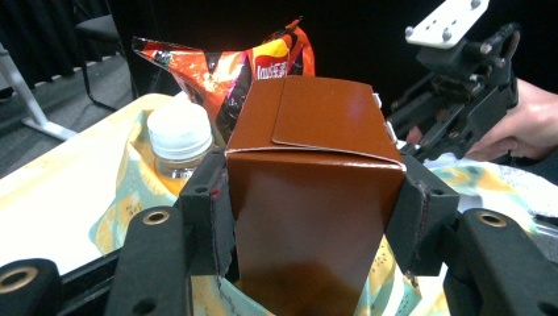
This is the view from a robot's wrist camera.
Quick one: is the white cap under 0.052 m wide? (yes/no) yes
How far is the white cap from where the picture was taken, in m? ~0.137 m
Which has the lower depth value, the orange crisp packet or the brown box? the brown box
